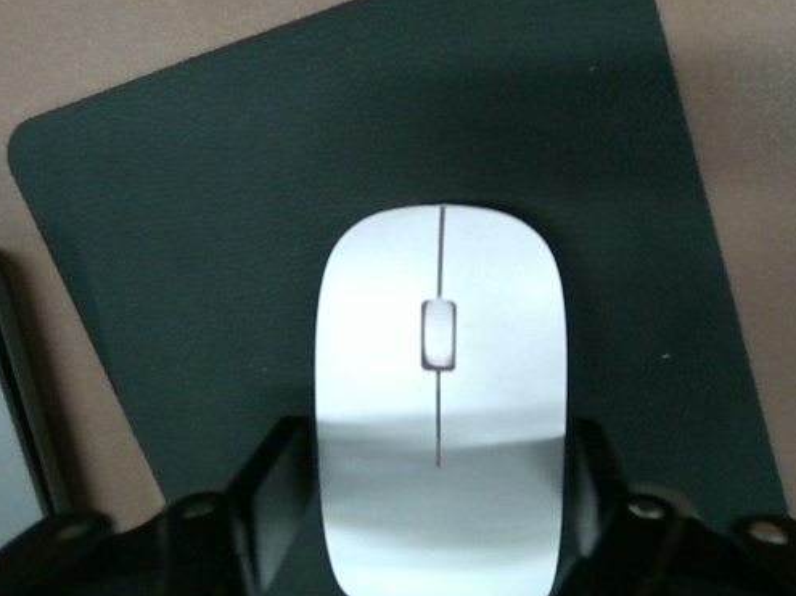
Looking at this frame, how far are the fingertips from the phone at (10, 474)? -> Something like 4.3 inches.
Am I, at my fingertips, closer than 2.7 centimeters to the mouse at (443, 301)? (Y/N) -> N
